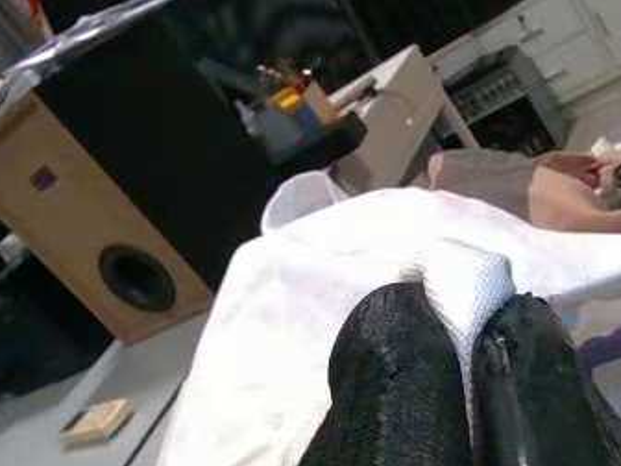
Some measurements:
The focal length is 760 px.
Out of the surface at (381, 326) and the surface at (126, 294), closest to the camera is the surface at (381, 326).
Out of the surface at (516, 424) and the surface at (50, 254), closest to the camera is the surface at (516, 424).
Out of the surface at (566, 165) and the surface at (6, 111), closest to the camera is the surface at (566, 165).
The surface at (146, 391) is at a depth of 0.87 m.
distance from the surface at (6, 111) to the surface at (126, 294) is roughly 0.27 m
